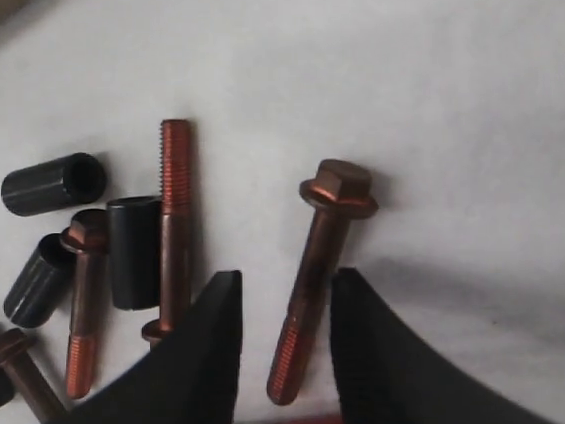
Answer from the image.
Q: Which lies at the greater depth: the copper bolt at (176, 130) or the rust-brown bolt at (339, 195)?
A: The copper bolt is deeper.
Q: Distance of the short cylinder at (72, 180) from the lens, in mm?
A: The camera is 156 millimetres from the short cylinder at (72, 180).
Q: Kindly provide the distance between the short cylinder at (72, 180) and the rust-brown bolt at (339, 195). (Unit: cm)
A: That's roughly 9 centimetres.
